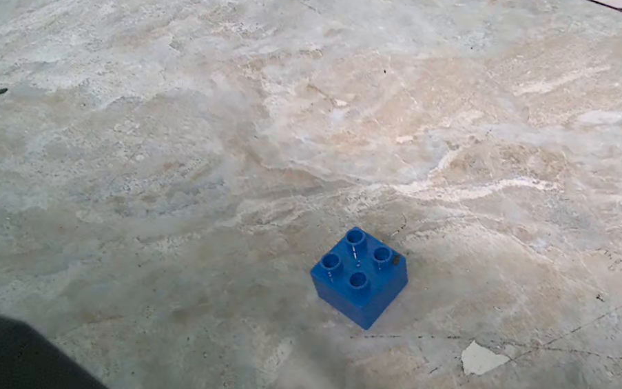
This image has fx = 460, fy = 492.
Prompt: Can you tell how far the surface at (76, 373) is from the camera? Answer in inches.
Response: 4.4 inches.

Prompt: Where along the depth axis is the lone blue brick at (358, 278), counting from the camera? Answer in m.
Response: 0.210 meters.

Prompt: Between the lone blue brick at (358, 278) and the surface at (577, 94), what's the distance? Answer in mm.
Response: 214 millimeters.

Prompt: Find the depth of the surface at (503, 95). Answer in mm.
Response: 312 millimeters.

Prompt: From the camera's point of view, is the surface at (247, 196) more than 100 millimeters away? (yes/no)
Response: Yes.

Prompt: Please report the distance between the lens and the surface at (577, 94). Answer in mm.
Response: 302 millimeters.

